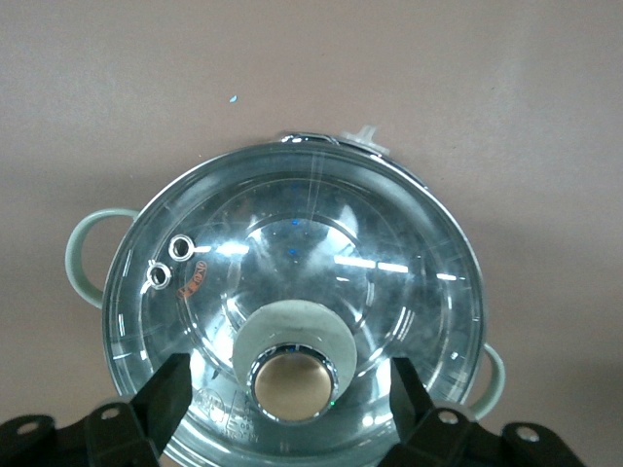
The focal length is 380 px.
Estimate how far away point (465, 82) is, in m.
0.34
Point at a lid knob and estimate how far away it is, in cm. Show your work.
Position in the image: (289, 381)
Endpoints: (267, 412), (319, 360)
Size in the image = √((319 − 267)² + (412 − 360)²) = 74 px
Physical size ≈ 3.6 cm
Depth = focal length × physical size ÷ size in the image = 380 × 3.6 ÷ 74 = 18.5 cm
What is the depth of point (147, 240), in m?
0.23
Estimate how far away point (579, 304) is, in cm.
39.1
